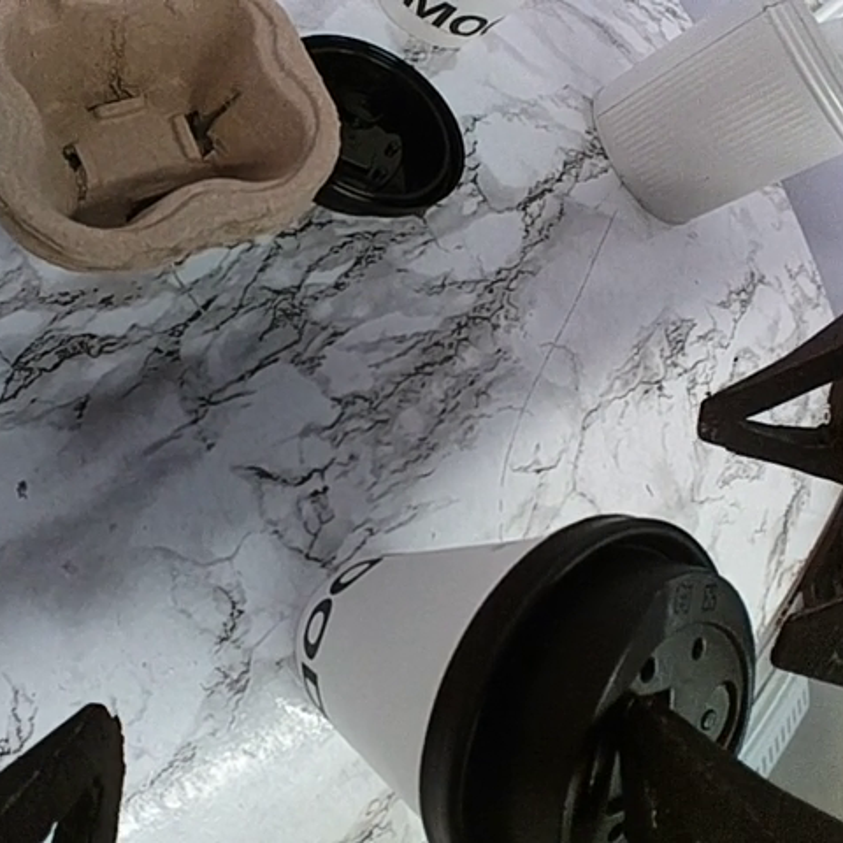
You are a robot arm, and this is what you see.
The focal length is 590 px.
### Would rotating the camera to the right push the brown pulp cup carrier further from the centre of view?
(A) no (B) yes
B

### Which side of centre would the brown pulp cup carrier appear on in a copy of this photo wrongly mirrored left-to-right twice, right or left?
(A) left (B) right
A

